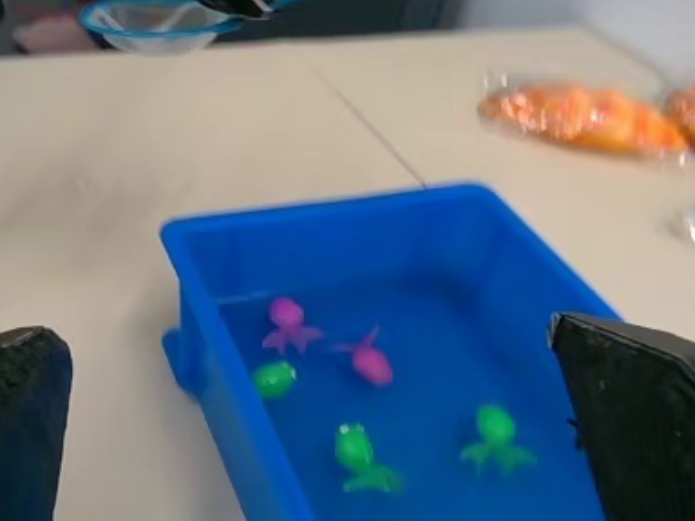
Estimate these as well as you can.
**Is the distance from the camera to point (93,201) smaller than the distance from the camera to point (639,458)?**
no

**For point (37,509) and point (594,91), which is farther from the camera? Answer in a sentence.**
Point (594,91) is the more distant one.

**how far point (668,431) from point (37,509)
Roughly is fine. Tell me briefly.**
Around 0.07 m.

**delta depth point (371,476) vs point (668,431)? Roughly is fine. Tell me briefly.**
Just about 0.24 m.

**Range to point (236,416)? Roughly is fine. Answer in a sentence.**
I'd estimate 0.27 m.

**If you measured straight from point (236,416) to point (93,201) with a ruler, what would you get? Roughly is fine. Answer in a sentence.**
I'd say 0.26 m.

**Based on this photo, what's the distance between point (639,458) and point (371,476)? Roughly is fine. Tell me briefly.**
Looks like 0.25 m.

